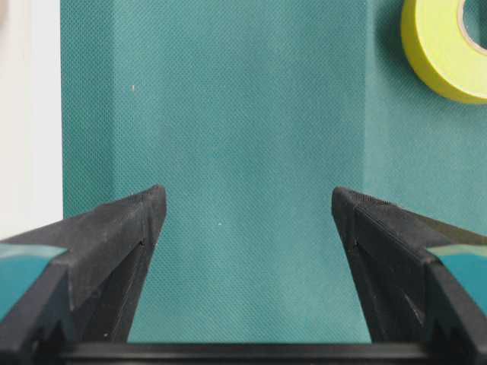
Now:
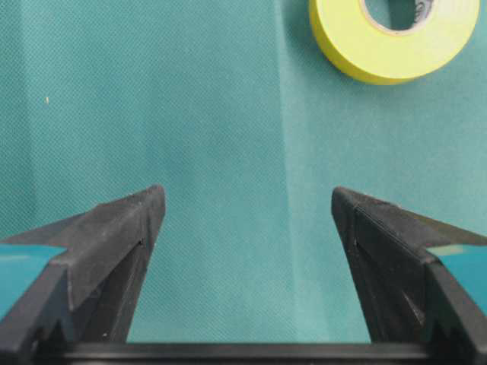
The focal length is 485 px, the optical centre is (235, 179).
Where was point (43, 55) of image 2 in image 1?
[133, 42]
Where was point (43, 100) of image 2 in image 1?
[129, 88]
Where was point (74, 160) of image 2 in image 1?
[154, 150]
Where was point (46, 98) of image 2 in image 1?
[132, 86]
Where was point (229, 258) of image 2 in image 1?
[298, 263]
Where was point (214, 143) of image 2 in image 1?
[294, 146]
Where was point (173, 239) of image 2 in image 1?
[245, 239]
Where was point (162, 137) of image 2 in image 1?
[243, 135]
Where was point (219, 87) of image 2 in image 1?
[304, 91]
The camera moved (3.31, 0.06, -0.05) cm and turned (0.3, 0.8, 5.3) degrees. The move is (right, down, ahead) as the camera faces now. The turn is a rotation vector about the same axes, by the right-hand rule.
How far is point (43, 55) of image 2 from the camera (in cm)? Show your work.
Same point in image 1: (133, 42)
Lens distortion: small
Corrected for the turn = (133, 42) rotated by (-0.3, -0.8, -5.3) degrees = (114, 55)
Shift in x = 114 - 43 = 71 px
Pixels from centre = 114 - 235 = -121 px
Depth = (focal length · move right - pixels from centre · move ahead) / shift = (485 · 3.31 - (-121) · (-0.05)) / 71 = (1605.35 - 6.05) / 71 = 1599.3 / 71 = 22.5 cm
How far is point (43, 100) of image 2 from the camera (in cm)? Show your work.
Same point in image 1: (129, 88)
Lens distortion: small
Corrected for the turn = (129, 88) rotated by (-0.3, -0.8, -5.3) degrees = (114, 101)
Shift in x = 114 - 43 = 71 px
Pixels from centre = 114 - 235 = -121 px
Depth = (focal length · move right - pixels from centre · move ahead) / shift = (485 · 3.31 - (-121) · (-0.05)) / 71 = (1605.35 - 6.05) / 71 = 1599.3 / 71 = 22.5 cm
